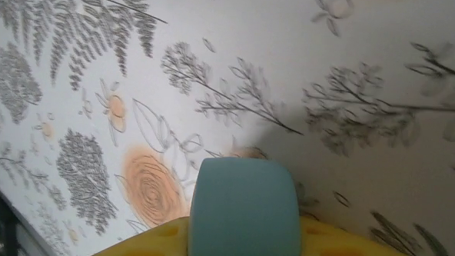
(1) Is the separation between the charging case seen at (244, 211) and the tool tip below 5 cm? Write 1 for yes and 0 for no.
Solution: 1
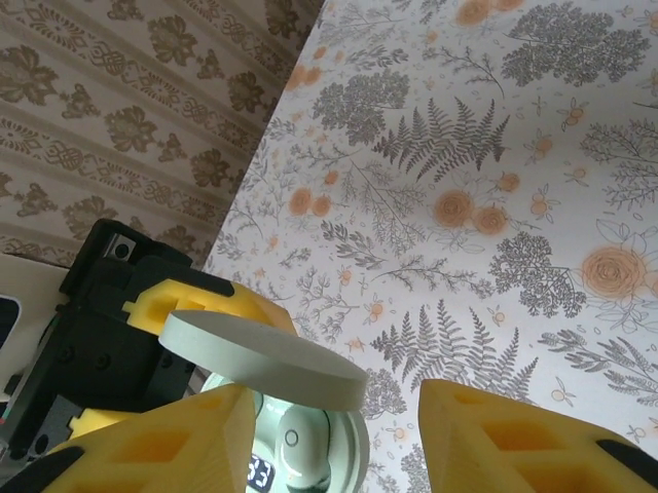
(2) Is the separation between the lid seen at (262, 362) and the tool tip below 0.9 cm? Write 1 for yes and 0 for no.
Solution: 0
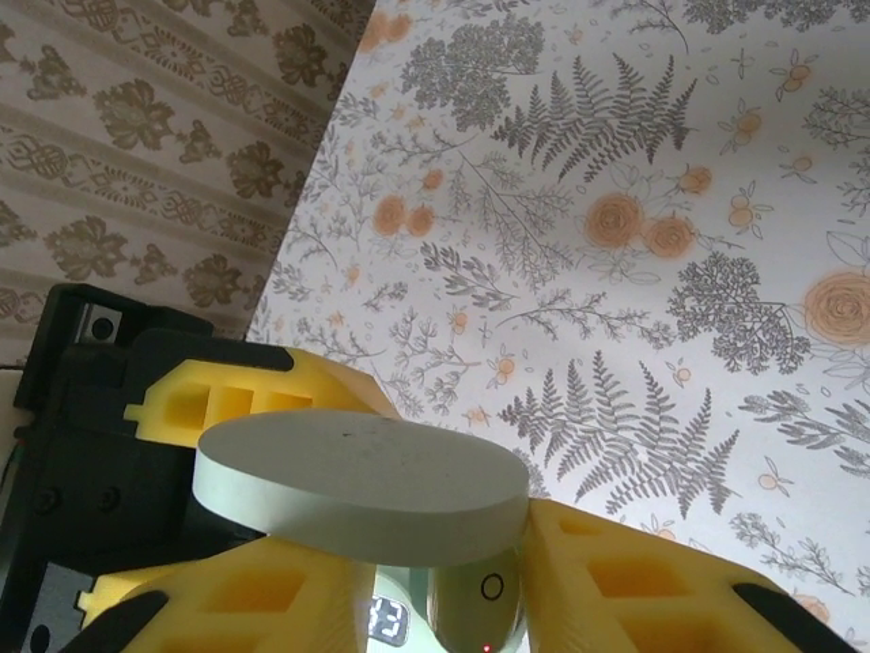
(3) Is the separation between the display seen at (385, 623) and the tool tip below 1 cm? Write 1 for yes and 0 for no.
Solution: 0
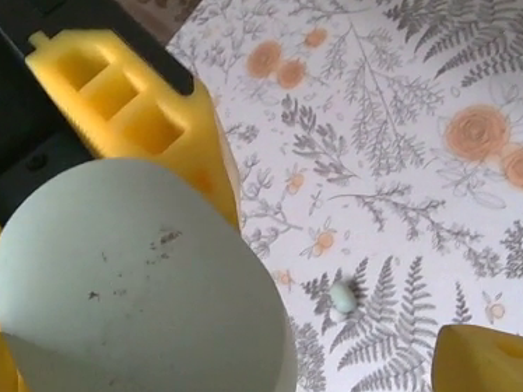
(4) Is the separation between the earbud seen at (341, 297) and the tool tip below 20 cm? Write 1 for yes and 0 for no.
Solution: 0
